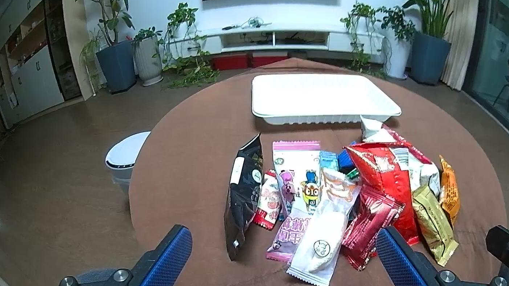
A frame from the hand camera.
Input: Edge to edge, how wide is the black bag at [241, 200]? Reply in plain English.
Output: About 34 mm.
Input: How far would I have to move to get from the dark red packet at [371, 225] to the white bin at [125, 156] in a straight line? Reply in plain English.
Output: ~860 mm
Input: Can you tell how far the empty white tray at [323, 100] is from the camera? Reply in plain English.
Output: The camera is 456 mm from the empty white tray at [323, 100].
